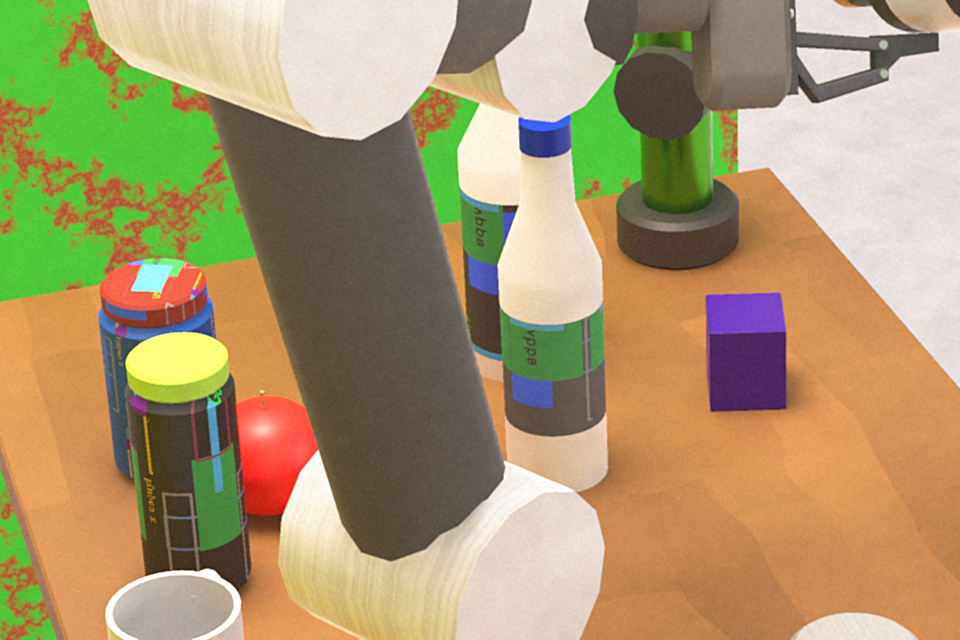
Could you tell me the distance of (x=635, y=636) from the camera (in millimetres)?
1818

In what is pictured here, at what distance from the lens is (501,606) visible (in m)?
1.504

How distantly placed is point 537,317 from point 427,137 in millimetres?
461

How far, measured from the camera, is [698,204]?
2183 millimetres

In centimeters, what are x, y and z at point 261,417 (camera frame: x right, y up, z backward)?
(-12.7, -5.6, -191.4)

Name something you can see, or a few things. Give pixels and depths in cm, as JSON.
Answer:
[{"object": "block", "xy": [746, 352], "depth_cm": 200.4}, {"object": "jar", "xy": [187, 458], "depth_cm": 181.0}]

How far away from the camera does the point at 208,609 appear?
68.32 inches

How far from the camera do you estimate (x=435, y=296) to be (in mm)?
1427

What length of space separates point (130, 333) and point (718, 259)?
450 mm

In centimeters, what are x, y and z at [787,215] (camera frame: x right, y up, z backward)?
(20.9, 7.1, -224.9)

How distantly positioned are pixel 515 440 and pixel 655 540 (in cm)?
10.7

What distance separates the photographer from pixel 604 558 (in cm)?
188.8

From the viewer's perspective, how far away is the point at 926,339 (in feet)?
12.616

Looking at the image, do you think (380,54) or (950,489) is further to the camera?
(950,489)

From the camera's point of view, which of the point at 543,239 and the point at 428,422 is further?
the point at 543,239

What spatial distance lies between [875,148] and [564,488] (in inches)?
111.21

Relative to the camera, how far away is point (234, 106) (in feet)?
4.428

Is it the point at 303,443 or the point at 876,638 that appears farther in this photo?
the point at 303,443
